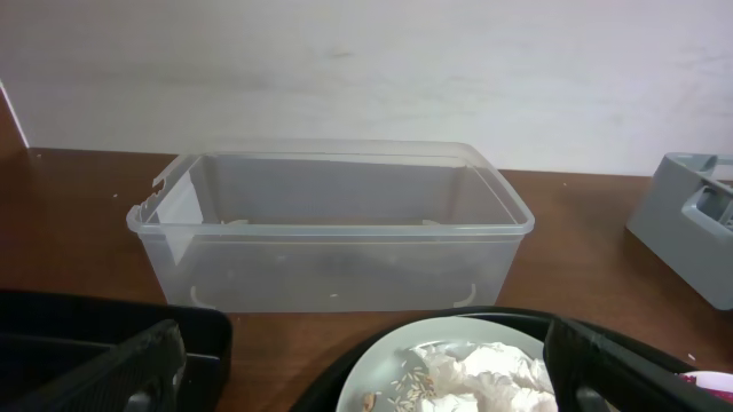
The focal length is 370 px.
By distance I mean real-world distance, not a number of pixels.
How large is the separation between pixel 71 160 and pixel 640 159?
90.1 centimetres

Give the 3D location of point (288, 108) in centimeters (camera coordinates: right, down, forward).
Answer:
(-12.0, -14.8, 55.7)

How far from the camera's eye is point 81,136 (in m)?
0.583

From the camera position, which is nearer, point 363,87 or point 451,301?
point 451,301

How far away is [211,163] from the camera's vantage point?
1.378ft

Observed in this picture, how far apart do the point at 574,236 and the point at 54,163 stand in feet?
2.434

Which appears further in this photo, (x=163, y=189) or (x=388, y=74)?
(x=388, y=74)

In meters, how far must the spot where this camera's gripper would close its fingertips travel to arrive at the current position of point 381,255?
0.194

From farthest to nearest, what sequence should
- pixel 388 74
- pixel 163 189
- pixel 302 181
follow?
pixel 388 74
pixel 302 181
pixel 163 189

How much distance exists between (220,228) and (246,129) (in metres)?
0.349

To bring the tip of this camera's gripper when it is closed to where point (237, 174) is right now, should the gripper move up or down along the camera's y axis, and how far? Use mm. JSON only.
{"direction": "up", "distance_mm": 71}

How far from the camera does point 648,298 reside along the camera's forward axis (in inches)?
14.37

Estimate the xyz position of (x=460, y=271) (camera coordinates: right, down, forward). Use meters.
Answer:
(0.077, 0.054, 0.310)

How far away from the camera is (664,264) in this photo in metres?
0.412

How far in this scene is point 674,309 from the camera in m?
0.352

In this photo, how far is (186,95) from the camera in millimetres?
547

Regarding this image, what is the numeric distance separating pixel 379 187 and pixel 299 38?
0.780 ft

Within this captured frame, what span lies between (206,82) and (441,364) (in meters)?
0.490

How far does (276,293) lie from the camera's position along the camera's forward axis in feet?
1.020

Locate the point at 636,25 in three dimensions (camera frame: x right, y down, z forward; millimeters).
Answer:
(361, -244, 496)

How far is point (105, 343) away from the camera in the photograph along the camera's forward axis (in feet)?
0.934

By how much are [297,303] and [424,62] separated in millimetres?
376

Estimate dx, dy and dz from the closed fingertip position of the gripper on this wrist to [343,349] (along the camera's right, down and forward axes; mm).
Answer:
(-19, 80, 201)

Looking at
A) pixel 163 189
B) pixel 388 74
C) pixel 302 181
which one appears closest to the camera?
pixel 163 189

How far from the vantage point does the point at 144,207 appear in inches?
11.14

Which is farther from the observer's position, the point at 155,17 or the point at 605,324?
the point at 155,17

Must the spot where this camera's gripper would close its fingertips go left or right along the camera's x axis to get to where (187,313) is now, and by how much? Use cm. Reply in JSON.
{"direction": "left", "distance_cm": 12.8}
